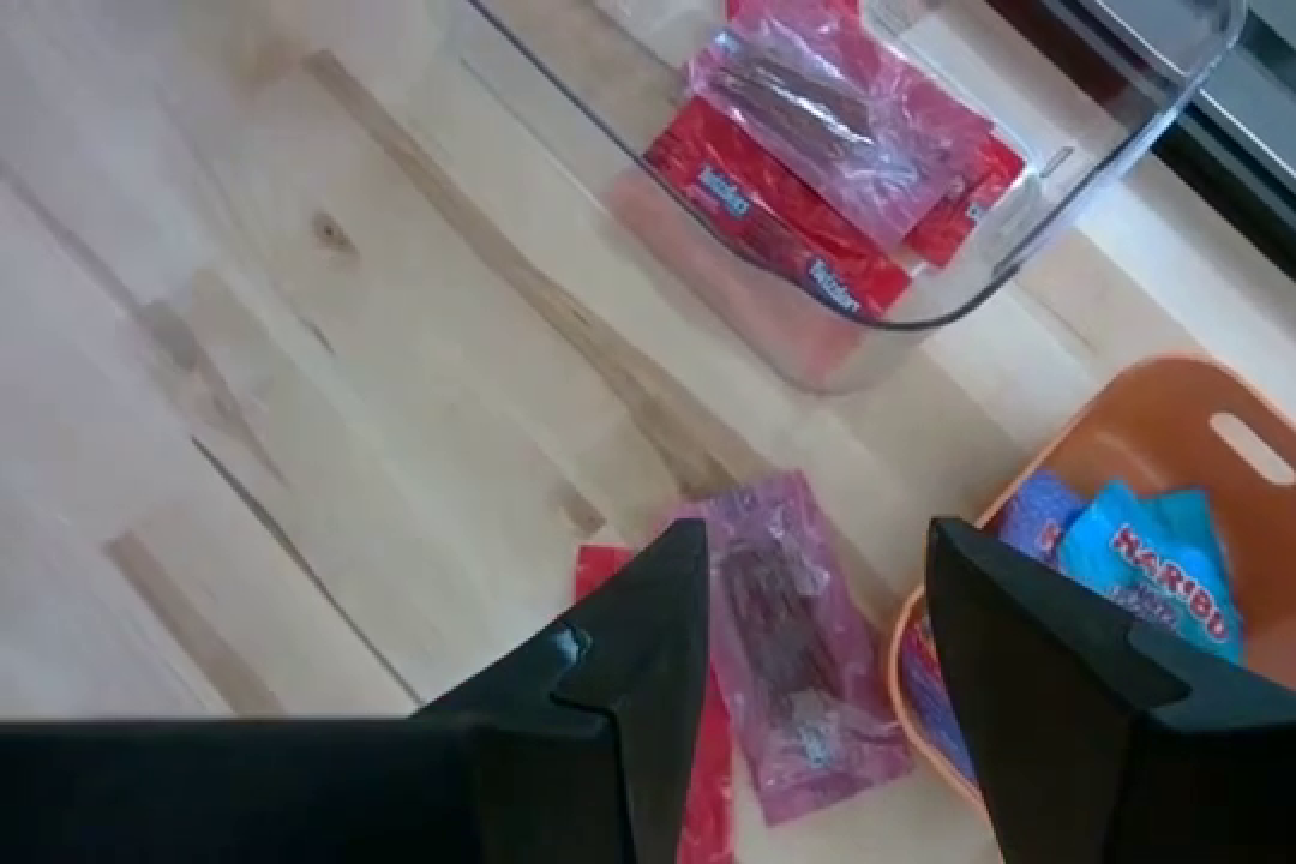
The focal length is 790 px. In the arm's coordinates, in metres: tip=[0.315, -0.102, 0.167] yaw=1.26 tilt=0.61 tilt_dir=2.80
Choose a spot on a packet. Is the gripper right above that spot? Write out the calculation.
Packet: at (793, 637)
Going straight down, the gripper lands at: (784, 601)
Offset right in the picture ≈ 0.003 m
Offset up in the picture ≈ -0.013 m
Picture right, in the arm's axes = (cos(yaw), sin(yaw)) = (cos(1.26), sin(1.26)) = (0.306, 0.952)
Picture up, in the arm's axes = (-sin(yaw), cos(yaw)) = (-0.952, 0.306)
Move = offset right × picture right + offset up × picture up = 0.003 × (0.306, 0.952) + (-0.013) × (-0.952, 0.306) = (0.013, -0.001) m
Goal = tip + move = (0.315, -0.102) + (0.013, -0.001) = (0.328, -0.103) m
Length of the move = √(0.013² + (-0.001)²) = 0.013 m
Lined up (within 0.02 m)? 0.013 < 0.02, so yes
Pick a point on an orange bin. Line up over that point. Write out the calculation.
Orange bin: at (1177, 430)
Going straight down, the gripper lands at: (784, 601)
Offset right in the picture ≈ 0.138 m
Offset up in the picture ≈ 0.059 m
Picture right, in the arm's axes = (cos(yaw), sin(yaw)) = (cos(1.26), sin(1.26)) = (0.306, 0.952)
Picture up, in the arm's axes = (-sin(yaw), cos(yaw)) = (-0.952, 0.306)
Move = offset right × picture right + offset up × picture up = 0.138 × (0.306, 0.952) + 0.059 × (-0.952, 0.306) = (-0.014, 0.149) m
Goal = tip + move = (0.315, -0.102) + (-0.014, 0.149) = (0.301, 0.047) m
Length of the move = √((-0.014)² + 0.149²) = 0.150 m
Lined up before moving (within 0.02 m)? 0.150 ≥ 0.02, so no
